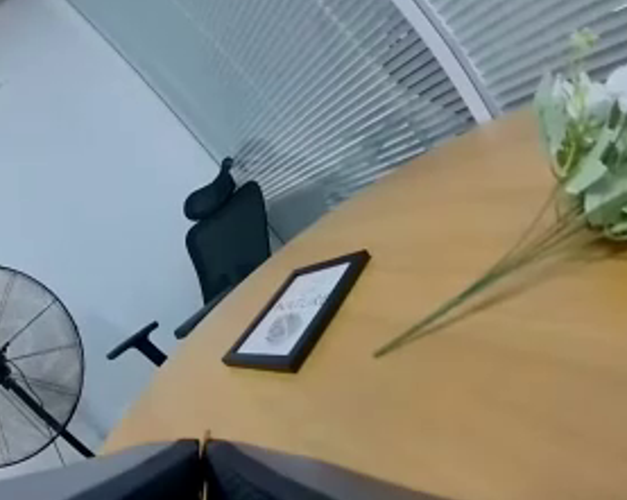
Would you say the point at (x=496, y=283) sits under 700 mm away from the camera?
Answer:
Yes
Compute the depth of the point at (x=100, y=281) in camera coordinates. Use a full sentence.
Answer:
The image puts the point at (x=100, y=281) at a depth of 1303 mm.
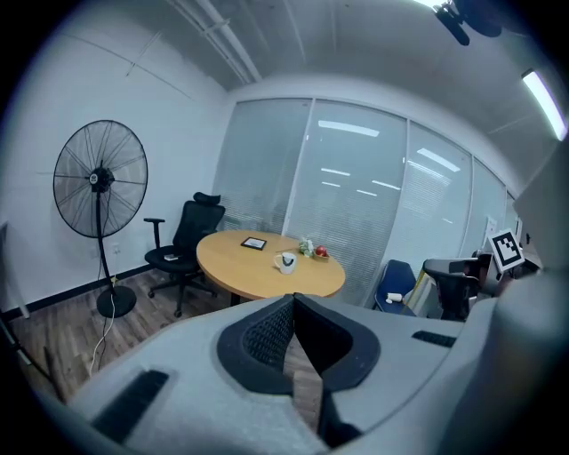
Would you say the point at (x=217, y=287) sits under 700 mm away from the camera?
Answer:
No
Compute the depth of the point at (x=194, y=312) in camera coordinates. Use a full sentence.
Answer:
The image puts the point at (x=194, y=312) at a depth of 956 mm.
